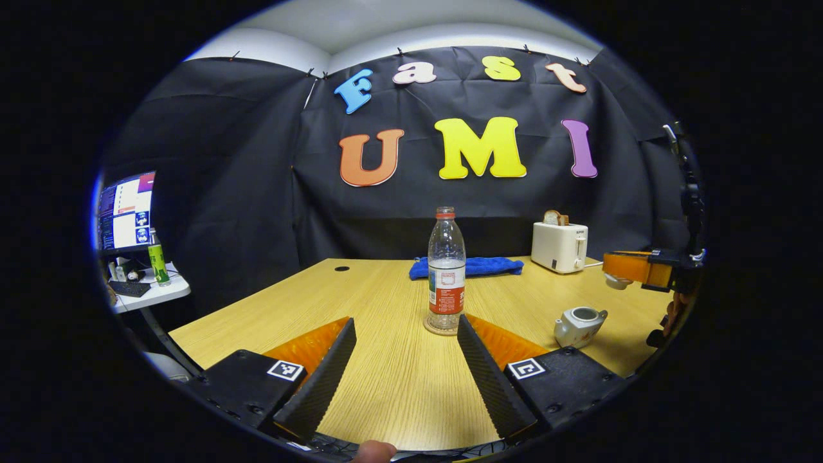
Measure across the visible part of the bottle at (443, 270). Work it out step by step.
Physical size ≈ 5.2 cm
Opposite edges: (429, 270), (465, 271)
Size in pixels = sqrt((465 - 429)^2 + (271 - 270)^2) = 36 px
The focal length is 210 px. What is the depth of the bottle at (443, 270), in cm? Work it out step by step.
Distance = focal length * physical size / size in pixels = 210 * 5.2 / 36 = 30.3 cm
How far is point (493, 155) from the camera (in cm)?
66.5
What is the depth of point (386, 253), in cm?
78.1
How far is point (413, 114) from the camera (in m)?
0.703
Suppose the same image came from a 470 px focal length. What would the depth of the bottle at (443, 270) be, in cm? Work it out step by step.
Distance = focal length * physical size / size in pixels = 470 * 5.2 / 36 = 67.9 cm
